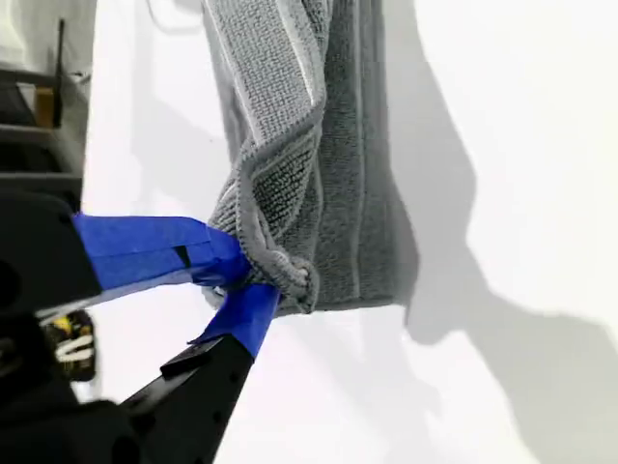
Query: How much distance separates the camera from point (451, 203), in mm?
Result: Around 194 mm.
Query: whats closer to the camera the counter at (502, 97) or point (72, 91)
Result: The counter at (502, 97).
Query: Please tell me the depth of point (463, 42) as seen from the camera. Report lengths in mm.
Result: Around 183 mm.
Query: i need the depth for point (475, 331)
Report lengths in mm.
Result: Around 192 mm.
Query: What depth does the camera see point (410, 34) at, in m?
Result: Around 0.200 m.
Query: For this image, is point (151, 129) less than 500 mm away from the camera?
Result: Yes.
